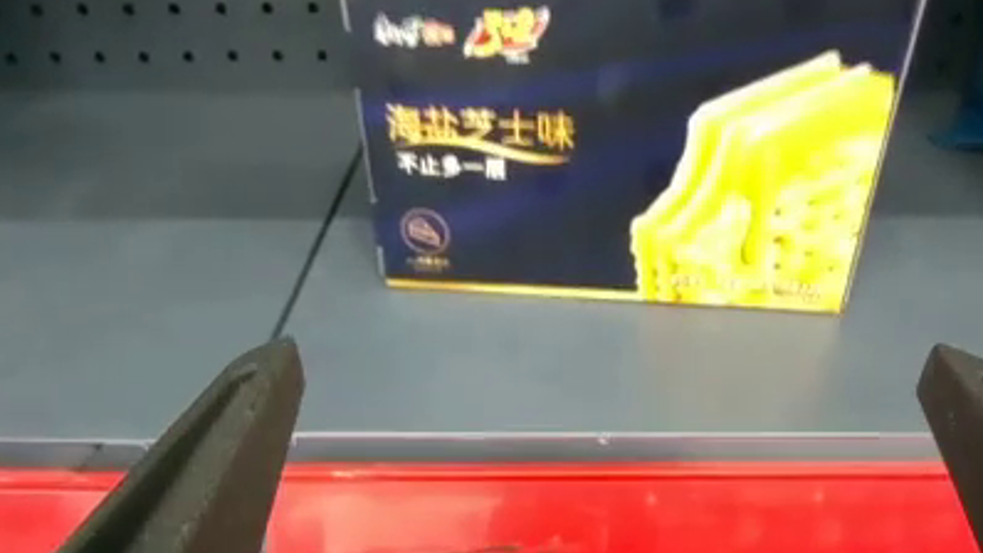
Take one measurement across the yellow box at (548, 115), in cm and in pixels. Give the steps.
Real size ≈ 17.1 cm
Edge pixels: (356, 104), (886, 136)
Size in the image = √((886 - 356)² + (136 - 104)²) = 531 px
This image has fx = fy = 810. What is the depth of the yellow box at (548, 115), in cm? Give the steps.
Depth = focal length × real size / size in the image = 810 × 17.1 / 531 = 26.1 cm
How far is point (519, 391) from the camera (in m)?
0.26
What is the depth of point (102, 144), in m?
0.40
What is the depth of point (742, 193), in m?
0.27
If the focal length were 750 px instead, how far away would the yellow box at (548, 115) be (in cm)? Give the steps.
Depth = focal length × real size / size in the image = 750 × 17.1 / 531 = 24.2 cm
